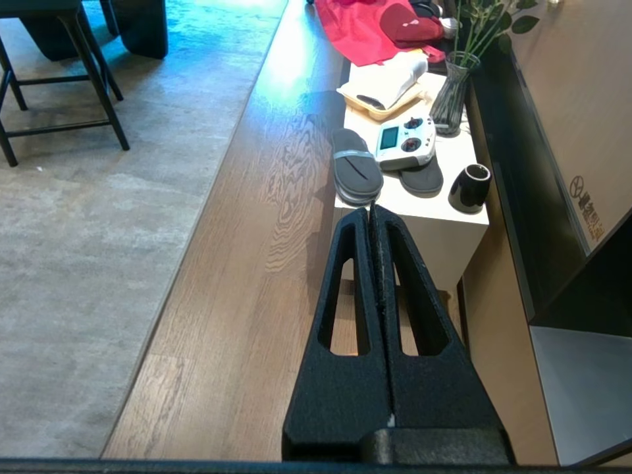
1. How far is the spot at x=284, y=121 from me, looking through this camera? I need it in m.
The spot at x=284, y=121 sits about 1.91 meters away.
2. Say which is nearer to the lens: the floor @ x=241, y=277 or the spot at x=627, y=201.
That would be the spot at x=627, y=201.
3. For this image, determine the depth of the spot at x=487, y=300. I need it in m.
I'd estimate 1.10 meters.
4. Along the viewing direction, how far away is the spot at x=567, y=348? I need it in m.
Roughly 0.84 meters.
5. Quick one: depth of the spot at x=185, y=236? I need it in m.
About 1.45 meters.
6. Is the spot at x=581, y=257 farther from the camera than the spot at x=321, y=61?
no
